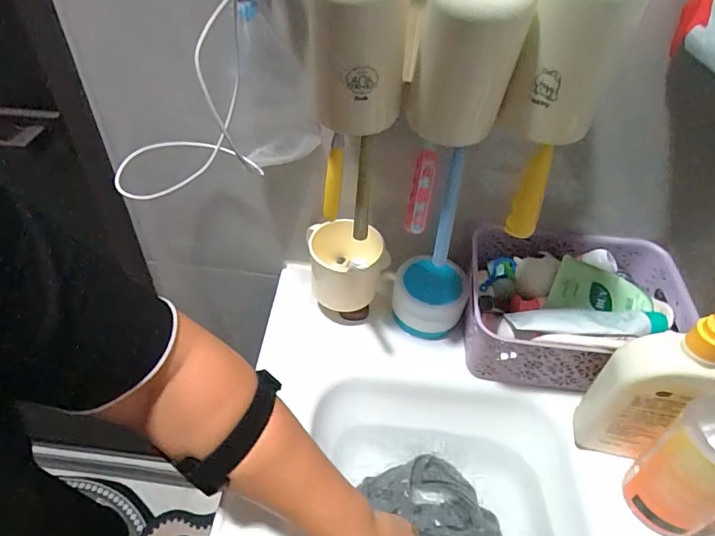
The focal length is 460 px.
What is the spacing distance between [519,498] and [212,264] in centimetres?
49.7

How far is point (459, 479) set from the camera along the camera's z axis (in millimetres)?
538

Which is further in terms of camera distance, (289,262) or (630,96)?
(289,262)

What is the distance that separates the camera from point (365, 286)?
0.558 metres

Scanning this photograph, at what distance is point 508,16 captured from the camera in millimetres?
257

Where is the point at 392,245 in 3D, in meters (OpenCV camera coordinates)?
(0.046, -0.029, 0.606)

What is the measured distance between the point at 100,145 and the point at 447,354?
487 millimetres

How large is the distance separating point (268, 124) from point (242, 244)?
0.213 m

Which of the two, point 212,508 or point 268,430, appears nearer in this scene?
point 268,430

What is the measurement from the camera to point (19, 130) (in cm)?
52.8

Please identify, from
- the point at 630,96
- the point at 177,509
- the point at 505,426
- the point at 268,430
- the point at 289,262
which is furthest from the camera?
the point at 177,509

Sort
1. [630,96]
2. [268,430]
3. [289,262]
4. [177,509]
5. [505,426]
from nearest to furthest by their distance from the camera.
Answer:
[268,430]
[630,96]
[505,426]
[289,262]
[177,509]

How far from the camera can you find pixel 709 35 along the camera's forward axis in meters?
0.357

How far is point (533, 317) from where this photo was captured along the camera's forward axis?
491 millimetres

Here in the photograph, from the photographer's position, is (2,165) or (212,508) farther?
(212,508)

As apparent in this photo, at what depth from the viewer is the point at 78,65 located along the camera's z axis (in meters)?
0.473

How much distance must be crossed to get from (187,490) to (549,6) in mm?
1314

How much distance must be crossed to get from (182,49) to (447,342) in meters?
0.451

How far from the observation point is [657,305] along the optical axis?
52.4 cm

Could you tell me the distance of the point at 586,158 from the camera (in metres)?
0.587

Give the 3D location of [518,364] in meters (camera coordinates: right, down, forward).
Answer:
(0.175, 0.105, 0.503)

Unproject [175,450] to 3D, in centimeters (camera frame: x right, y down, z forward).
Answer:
(-12.8, 12.9, 32.1)

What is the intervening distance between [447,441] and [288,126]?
412mm
